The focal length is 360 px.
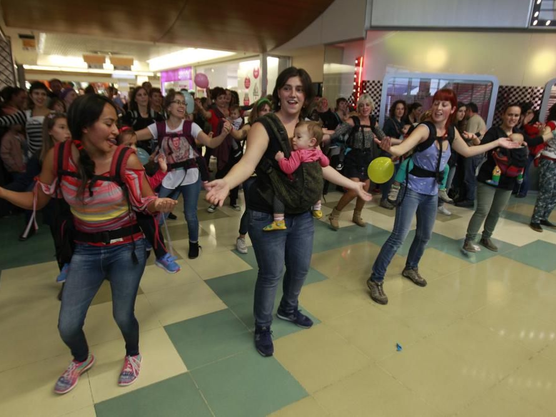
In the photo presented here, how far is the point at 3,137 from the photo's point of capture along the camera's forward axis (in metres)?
5.11

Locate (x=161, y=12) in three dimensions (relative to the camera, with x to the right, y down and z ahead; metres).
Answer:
(-3.11, -5.21, 9.53)

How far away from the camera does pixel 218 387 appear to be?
89.8 inches

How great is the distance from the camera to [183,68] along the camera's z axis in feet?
67.5

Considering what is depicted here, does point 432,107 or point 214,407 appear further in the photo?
point 432,107

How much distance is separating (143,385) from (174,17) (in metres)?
10.2

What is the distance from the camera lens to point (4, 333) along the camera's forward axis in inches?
108

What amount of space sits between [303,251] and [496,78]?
7.43m

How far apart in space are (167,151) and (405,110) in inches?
195

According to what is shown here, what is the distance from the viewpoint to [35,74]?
24.7m

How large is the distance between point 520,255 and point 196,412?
171 inches

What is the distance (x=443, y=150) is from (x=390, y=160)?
1.64 ft

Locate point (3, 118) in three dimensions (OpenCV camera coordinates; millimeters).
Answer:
(-3509, -1152, 4596)

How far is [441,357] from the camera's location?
8.59 feet

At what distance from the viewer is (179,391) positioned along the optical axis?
2242mm

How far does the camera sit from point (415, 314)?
316 centimetres

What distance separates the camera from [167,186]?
3.67m

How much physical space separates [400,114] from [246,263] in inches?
169

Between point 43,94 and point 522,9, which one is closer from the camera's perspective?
point 43,94

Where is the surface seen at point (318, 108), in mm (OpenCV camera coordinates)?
(827, -2035, 7268)

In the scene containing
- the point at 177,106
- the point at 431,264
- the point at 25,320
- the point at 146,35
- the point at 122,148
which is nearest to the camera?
the point at 122,148

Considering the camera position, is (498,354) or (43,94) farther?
(43,94)

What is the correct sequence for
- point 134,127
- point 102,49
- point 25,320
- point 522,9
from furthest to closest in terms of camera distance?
point 102,49 → point 522,9 → point 134,127 → point 25,320
